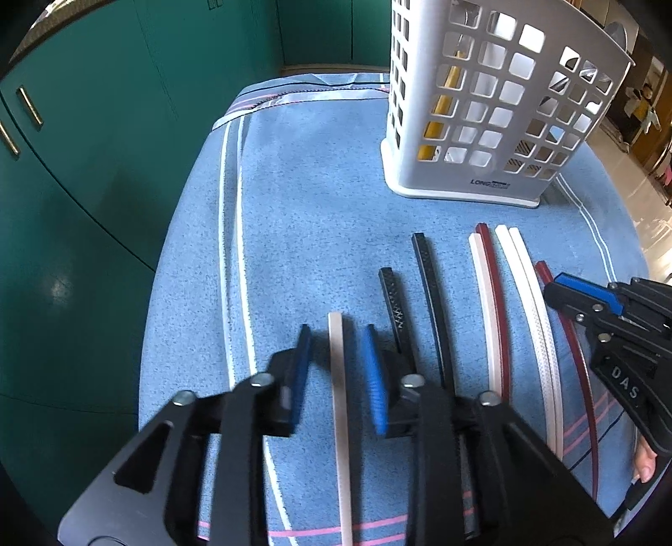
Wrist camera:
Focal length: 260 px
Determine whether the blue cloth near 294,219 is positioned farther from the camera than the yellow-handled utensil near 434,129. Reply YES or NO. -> YES.
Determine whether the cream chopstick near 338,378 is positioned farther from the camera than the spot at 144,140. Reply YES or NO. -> NO.
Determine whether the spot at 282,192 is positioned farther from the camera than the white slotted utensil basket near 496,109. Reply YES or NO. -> YES.
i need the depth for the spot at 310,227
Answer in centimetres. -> The spot at 310,227 sits about 16.0 cm away.
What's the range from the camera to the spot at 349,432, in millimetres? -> Its depth is about 109 mm.
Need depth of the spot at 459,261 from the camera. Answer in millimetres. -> The camera is 149 mm from the spot at 459,261.
